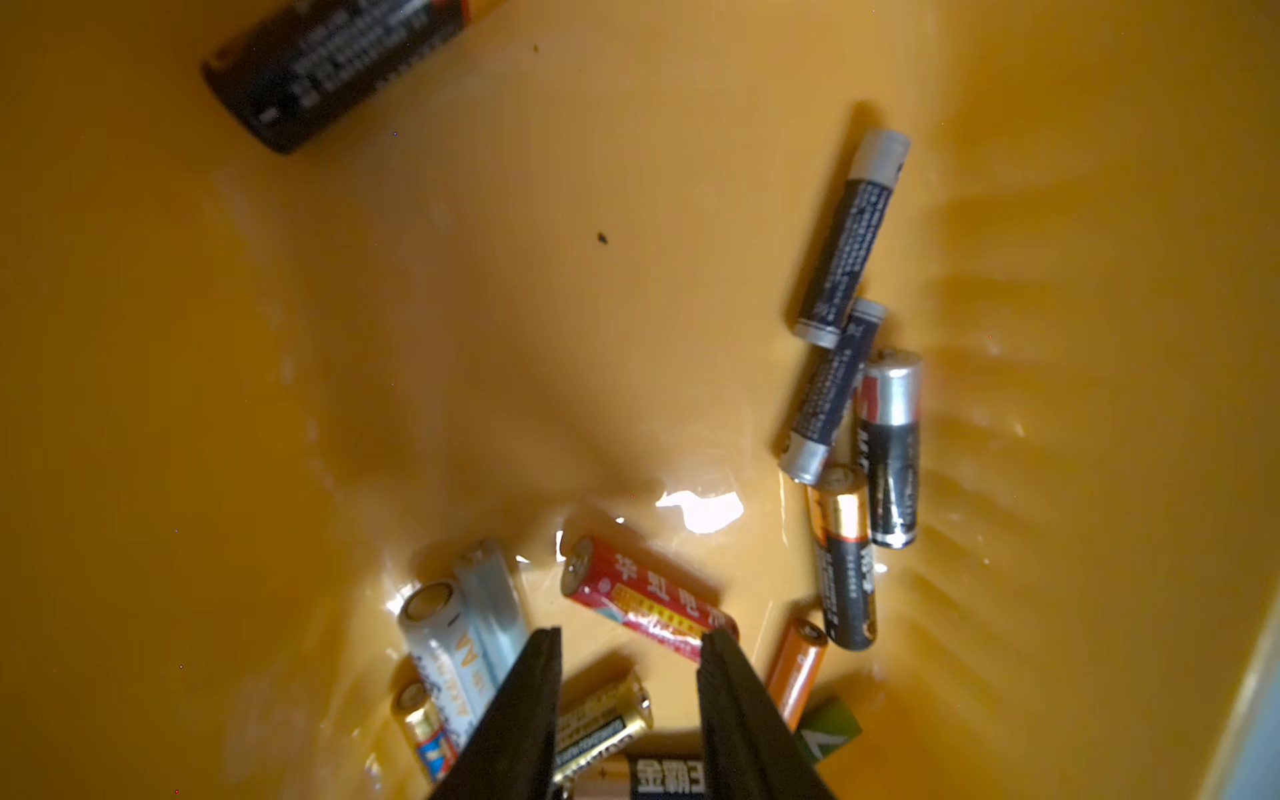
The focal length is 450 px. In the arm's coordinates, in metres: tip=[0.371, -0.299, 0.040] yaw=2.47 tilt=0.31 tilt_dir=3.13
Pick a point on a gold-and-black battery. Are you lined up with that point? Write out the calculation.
Gold-and-black battery: at (607, 709)
Spot straight below the gripper: (625, 616)
Error right in the picture ~ -0.004 m
Error up in the picture ~ -0.029 m
Picture right, in the arm's axes = (cos(yaw), sin(yaw)) = (cos(2.47), sin(2.47)) = (-0.783, 0.622)
Picture up, in the arm's axes = (-sin(yaw), cos(yaw)) = (-0.622, -0.783)
Move = error right * picture right + error up * picture up = -0.004 * (-0.783, 0.622) + (-0.029) * (-0.622, -0.783) = (0.021, 0.020) m
New position = tip + move = (0.371, -0.299) + (0.021, 0.020) = (0.392, -0.279) m
Length of the move = sqrt(0.021**2 + 0.020**2) = 0.029 m
Lined up (within 0.02 m)? 0.029 >= 0.02, so no
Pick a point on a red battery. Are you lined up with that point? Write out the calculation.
Red battery: at (645, 601)
Spot straight below the gripper: (625, 616)
Error right in the picture ~ 0.005 m
Error up in the picture ~ 0.002 m
Picture right, in the arm's axes = (cos(yaw), sin(yaw)) = (cos(2.47), sin(2.47)) = (-0.783, 0.622)
Picture up, in the arm's axes = (-sin(yaw), cos(yaw)) = (-0.622, -0.783)
Move = error right * picture right + error up * picture up = 0.005 * (-0.783, 0.622) + 0.002 * (-0.622, -0.783) = (-0.005, 0.002) m
New position = tip + move = (0.371, -0.299) + (-0.005, 0.002) = (0.366, -0.297) m
Length of the move = sqrt((-0.005)**2 + 0.002**2) = 0.005 m
Lined up (within 0.02 m)? 0.005 < 0.02, so yes
